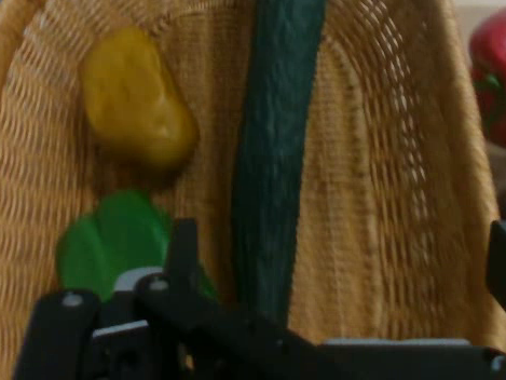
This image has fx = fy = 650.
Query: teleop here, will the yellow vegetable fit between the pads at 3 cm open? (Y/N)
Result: N
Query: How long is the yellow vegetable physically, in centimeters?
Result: 8.9 cm
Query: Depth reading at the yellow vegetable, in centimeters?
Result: 37.2 cm
